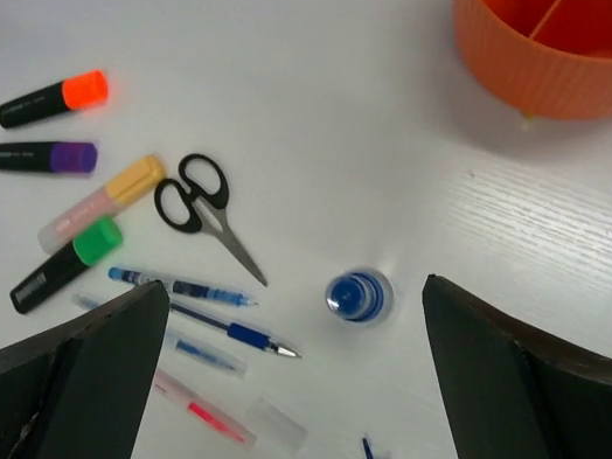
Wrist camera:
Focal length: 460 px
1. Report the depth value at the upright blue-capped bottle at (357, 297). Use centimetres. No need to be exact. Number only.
18
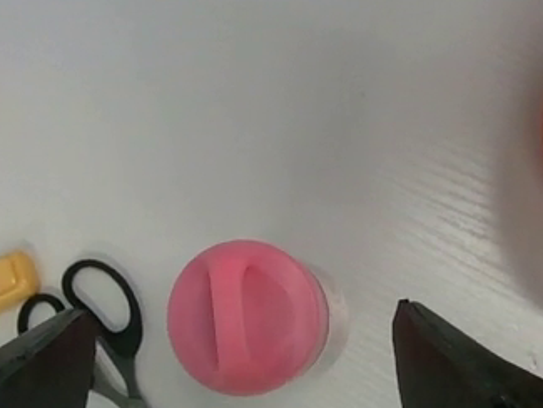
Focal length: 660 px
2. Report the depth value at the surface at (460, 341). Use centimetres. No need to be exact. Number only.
12
